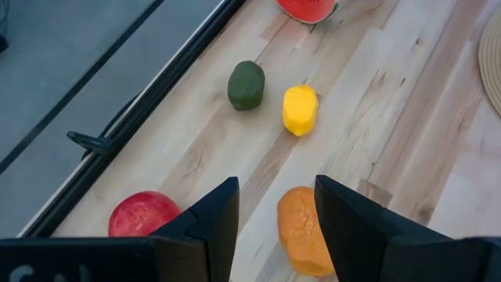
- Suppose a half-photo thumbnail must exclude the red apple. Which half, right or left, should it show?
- right
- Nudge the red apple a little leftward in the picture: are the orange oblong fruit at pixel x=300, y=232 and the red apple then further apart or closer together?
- further apart
